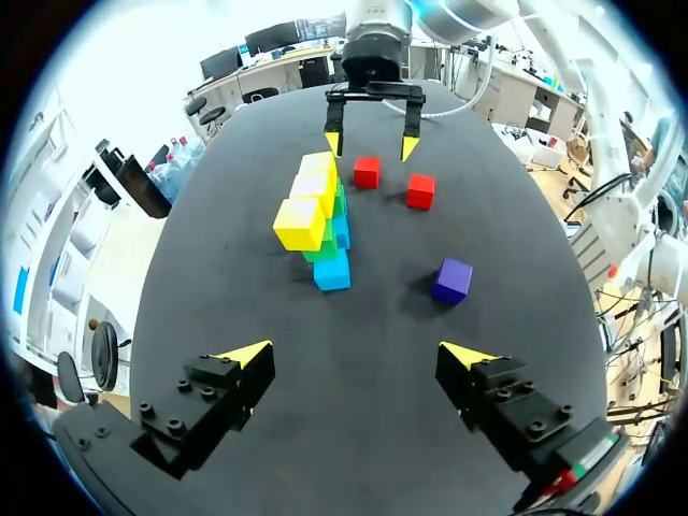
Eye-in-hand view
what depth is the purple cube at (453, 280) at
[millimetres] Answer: ~189 mm
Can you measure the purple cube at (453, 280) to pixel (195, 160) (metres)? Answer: ~2.033 m
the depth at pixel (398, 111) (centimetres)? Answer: ~41.3 cm
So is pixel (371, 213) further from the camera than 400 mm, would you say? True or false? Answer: false
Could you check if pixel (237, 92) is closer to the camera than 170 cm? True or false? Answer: false
